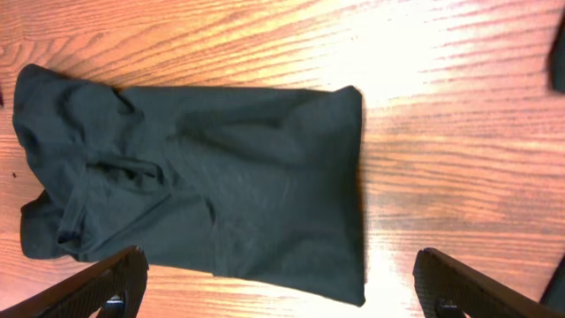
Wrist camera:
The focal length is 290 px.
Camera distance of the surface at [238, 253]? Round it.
31 cm
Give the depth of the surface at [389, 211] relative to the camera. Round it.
26 cm
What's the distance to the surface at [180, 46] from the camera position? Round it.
30 cm
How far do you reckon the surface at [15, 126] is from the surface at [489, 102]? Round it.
50 cm
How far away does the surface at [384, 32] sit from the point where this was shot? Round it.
24 cm
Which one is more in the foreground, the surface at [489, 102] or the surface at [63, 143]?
the surface at [489, 102]
